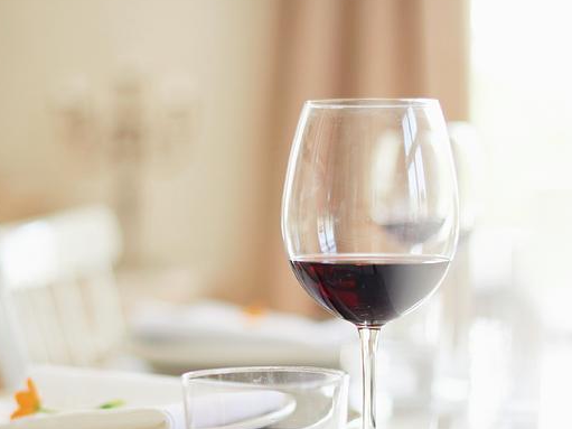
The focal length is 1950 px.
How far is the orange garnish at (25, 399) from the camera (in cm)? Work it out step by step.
Opposite edges: (27, 377), (27, 416)
Actual span ≈ 2.3 cm
Span in the image = 416 - 377 = 39 px
Distance from the camera = focal length × actual span / span in the image = 1950 × 2.3 / 39 = 115.0 cm
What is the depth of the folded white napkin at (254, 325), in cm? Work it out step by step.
Opposite edges: (130, 324), (348, 328)
Actual span ≈ 18.3 cm
Span in the image = √((348 - 130)² + (328 - 324)²) = 218 px
Distance from the camera = focal length × actual span / span in the image = 1950 × 18.3 / 218 = 163.7 cm
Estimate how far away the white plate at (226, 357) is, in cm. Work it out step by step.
Opposite edges: (139, 357), (341, 357)
Actual span ≈ 16.2 cm
Span in the image = 341 - 139 = 202 px
Distance from the camera = focal length × actual span / span in the image = 1950 × 16.2 / 202 = 156.4 cm
